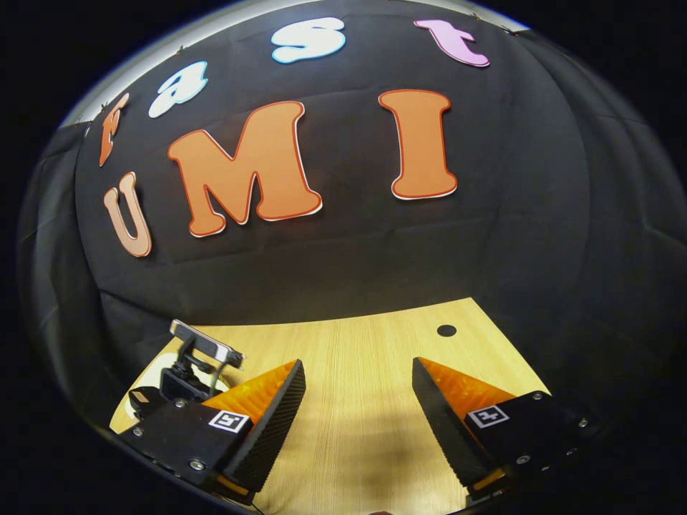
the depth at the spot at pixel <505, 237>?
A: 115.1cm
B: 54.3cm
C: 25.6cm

B

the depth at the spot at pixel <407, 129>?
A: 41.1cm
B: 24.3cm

A

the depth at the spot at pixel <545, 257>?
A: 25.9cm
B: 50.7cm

B

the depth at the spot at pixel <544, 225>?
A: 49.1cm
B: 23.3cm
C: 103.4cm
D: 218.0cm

A

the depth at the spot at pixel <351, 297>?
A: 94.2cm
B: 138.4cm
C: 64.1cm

C

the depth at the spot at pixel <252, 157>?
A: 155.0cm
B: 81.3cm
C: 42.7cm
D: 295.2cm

C

